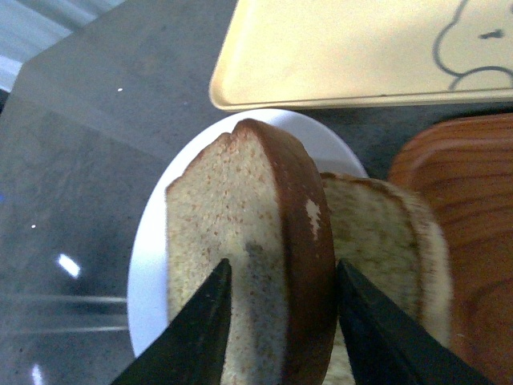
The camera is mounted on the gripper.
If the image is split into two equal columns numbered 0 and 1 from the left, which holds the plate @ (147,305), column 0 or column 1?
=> Column 0.
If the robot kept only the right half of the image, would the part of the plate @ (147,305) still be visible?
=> No.
